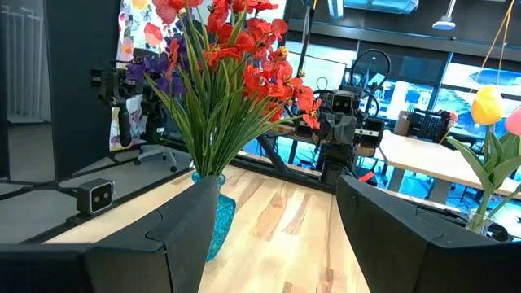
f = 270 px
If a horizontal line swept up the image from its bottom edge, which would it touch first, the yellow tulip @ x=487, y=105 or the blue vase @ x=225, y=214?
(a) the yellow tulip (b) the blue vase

(b) the blue vase

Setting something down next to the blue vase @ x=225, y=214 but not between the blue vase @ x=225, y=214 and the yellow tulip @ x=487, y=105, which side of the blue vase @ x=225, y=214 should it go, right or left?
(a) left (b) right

(a) left

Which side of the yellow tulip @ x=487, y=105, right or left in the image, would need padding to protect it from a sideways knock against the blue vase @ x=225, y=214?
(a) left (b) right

(a) left

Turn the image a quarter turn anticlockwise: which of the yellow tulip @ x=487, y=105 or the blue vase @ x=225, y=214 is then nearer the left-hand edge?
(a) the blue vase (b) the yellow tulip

(b) the yellow tulip

